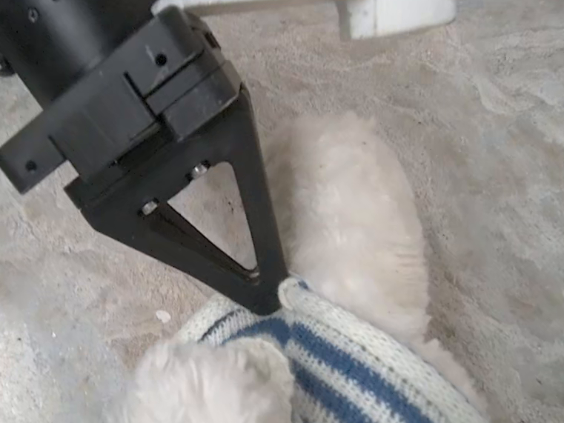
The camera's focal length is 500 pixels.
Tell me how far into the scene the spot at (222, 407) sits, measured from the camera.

About 3.7 in.

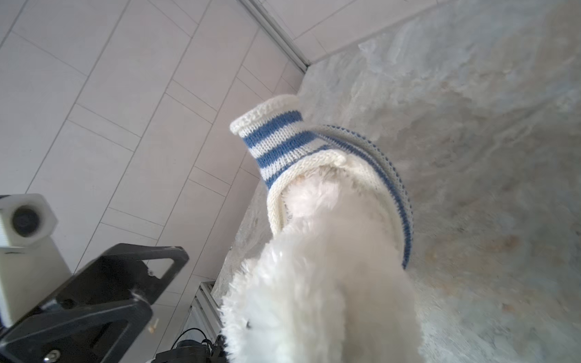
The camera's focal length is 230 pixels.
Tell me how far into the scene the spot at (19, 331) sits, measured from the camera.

About 5.0 in.

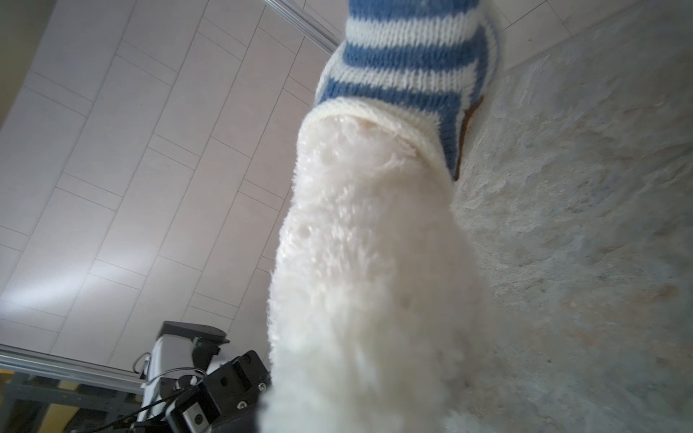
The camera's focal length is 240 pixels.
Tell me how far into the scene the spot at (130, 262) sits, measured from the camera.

About 25.4 in.

